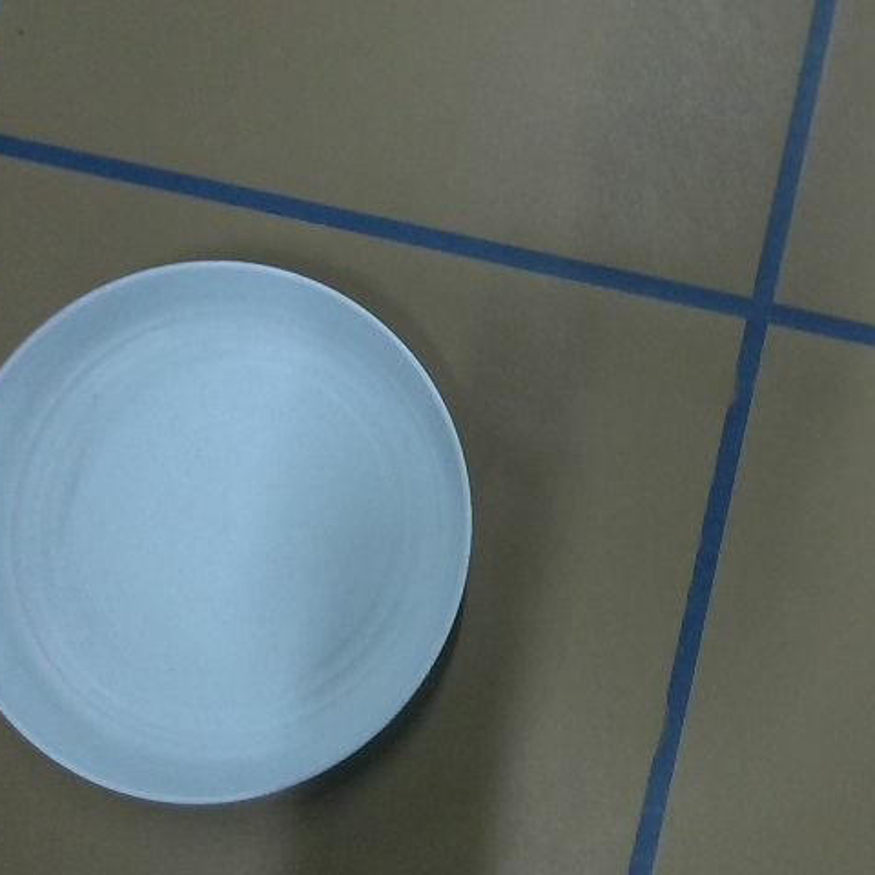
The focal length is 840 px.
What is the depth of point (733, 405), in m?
0.392
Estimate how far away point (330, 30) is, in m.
0.411
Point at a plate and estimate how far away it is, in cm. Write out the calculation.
Pixel: (223, 511)
Edges: (223, 263), (223, 801)
Size in the image = 801 - 263 = 538 px
True size: about 23.3 cm
Depth = focal length * true size / size in the image = 840 * 23.3 / 538 = 36.4 cm
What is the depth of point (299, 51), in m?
0.410
